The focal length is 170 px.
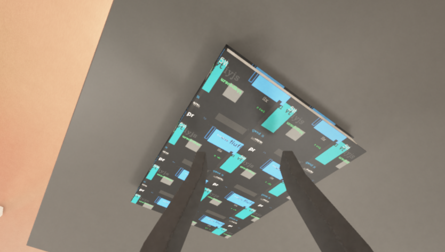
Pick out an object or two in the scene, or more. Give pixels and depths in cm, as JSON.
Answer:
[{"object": "book", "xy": [243, 146], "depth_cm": 18.0}]

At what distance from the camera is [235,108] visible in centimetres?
15.6

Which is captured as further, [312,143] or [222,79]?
[312,143]

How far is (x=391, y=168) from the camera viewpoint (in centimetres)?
21.5

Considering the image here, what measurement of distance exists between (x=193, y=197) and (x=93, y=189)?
10.24 inches

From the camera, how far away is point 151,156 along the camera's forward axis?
0.232 m

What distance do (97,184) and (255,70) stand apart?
29.4 cm

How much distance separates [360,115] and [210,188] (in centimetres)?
18.6

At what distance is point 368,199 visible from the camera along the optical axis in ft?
0.824

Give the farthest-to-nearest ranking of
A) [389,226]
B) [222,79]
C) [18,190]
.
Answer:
[18,190] → [389,226] → [222,79]

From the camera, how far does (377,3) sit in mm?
125

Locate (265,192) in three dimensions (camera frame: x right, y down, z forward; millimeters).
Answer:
(54, 83, 220)

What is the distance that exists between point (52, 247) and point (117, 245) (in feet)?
0.633

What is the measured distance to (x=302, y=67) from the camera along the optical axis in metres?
0.154

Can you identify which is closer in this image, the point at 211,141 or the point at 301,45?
the point at 301,45

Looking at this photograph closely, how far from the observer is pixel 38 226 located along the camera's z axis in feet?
1.245

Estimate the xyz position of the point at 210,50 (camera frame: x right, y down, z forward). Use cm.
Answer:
(-1.0, -6.6, 15.2)

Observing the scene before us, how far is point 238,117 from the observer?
0.529 ft
